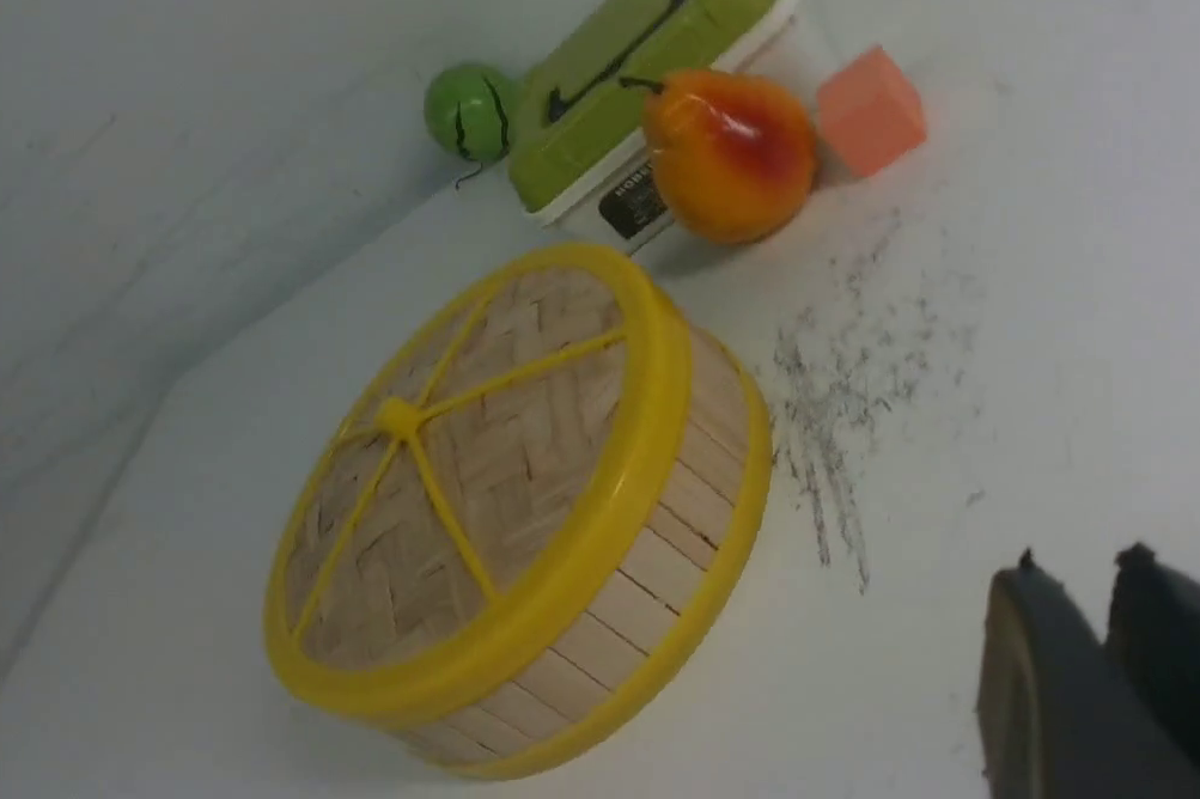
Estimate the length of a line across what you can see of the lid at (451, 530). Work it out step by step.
Real size ≈ 21.3 cm
Endpoints: (320, 705), (643, 275)
Size in pixels = √((643 - 320)² + (705 - 275)²) = 538 px
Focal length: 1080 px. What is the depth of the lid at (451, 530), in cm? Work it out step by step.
Distance from the camera = focal length · real size / size in pixels = 1080 · 21.3 / 538 = 42.8 cm
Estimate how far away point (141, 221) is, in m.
1.07
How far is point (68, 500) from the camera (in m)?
1.25
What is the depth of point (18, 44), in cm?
92.5
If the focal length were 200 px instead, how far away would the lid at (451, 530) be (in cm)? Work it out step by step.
Distance from the camera = focal length · real size / size in pixels = 200 · 21.3 / 538 = 7.9 cm
